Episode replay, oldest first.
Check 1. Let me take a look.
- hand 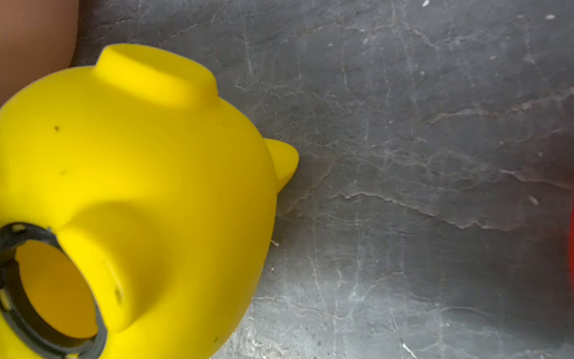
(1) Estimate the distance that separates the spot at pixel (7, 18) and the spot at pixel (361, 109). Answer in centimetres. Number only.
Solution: 17.4
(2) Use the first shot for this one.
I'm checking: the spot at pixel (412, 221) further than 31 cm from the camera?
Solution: nope
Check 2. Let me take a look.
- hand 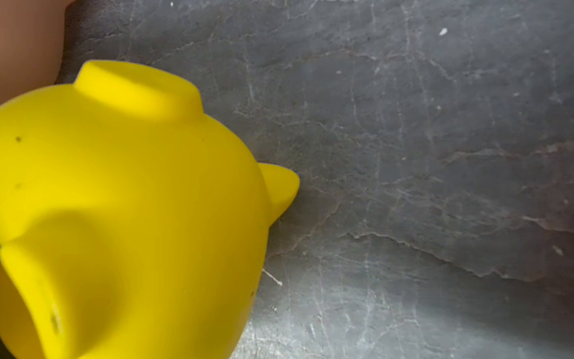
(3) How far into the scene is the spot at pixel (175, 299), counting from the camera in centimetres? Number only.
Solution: 8.9
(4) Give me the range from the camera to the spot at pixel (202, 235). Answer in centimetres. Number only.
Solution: 9.4
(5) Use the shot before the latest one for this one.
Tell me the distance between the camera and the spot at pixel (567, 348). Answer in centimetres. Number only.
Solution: 13.2
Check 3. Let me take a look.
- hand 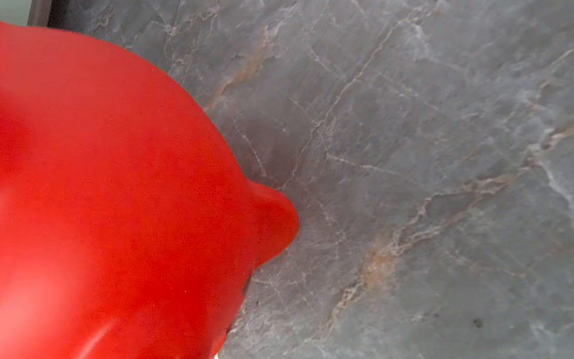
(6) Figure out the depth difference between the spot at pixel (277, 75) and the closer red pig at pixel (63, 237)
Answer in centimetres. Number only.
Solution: 8.7
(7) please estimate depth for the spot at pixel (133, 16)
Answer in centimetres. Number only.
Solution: 20.6
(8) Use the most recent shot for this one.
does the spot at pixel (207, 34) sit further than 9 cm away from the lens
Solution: yep
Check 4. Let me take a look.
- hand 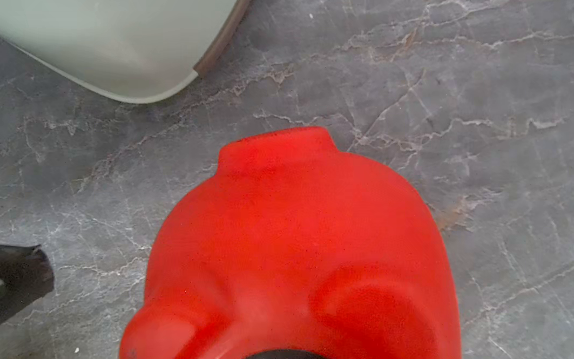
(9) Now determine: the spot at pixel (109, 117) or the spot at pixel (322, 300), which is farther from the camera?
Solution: spot at pixel (109, 117)
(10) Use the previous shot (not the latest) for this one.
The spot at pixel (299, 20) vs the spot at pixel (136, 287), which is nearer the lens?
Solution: spot at pixel (136, 287)
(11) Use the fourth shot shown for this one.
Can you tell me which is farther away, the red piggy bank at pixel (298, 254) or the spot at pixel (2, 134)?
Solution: spot at pixel (2, 134)
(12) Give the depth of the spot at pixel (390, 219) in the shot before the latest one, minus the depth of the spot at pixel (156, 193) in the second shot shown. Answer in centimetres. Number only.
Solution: 4.5
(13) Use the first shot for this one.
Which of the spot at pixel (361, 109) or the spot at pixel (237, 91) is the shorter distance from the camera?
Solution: spot at pixel (361, 109)
